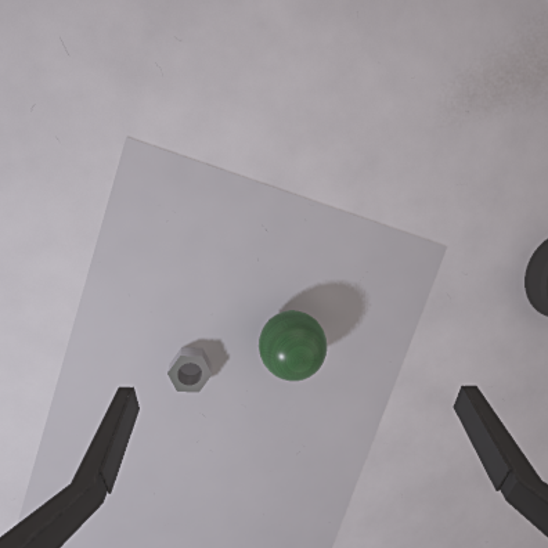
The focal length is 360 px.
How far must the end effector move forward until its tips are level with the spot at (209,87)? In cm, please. 23.6 centimeters
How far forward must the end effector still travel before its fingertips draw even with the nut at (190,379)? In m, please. 0.138 meters
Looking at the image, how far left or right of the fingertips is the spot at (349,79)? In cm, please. right: 6.1 centimeters
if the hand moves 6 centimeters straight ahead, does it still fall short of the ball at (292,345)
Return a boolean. true
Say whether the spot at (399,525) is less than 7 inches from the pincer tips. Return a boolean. false
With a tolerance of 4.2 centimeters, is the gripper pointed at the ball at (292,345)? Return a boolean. false
